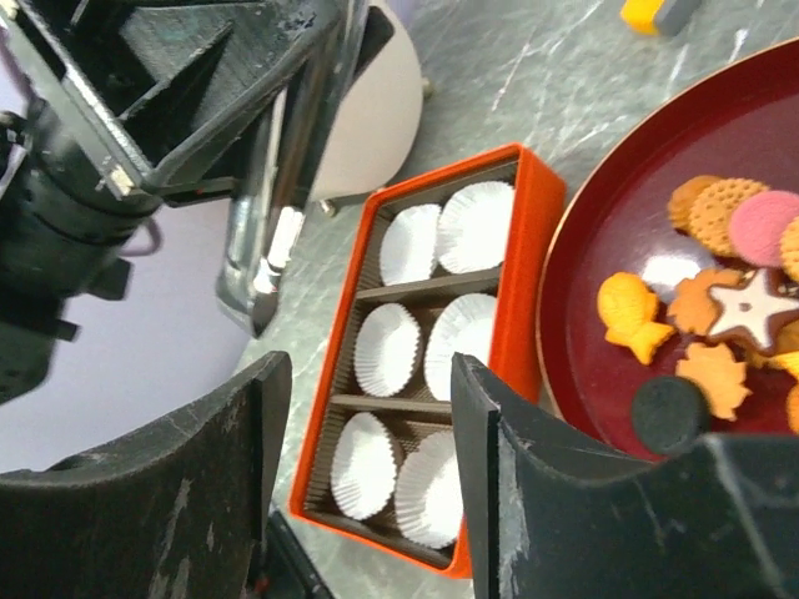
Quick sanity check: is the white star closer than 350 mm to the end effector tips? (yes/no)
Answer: yes
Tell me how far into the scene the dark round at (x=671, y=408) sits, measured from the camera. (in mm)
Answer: 303 mm
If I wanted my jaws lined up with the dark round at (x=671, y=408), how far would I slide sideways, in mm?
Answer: 163 mm to the right
